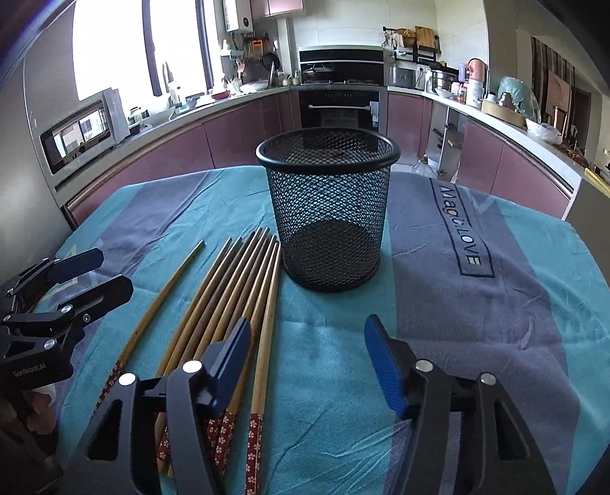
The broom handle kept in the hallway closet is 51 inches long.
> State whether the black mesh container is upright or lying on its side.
upright
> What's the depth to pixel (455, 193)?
approximately 0.247 m
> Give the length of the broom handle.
51 inches
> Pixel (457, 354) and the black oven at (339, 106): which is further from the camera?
the black oven at (339, 106)
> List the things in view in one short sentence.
There are chopsticks, a black mesh basket, a striped tablecloth, gripper jaws, a microwave, an oven and pink cabinets.
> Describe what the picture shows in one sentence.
A black mesh basket and a bunch of wooden chopsticks sit on a blue and purple striped cloth in a kitchen, with gripper jaws in the foreground.
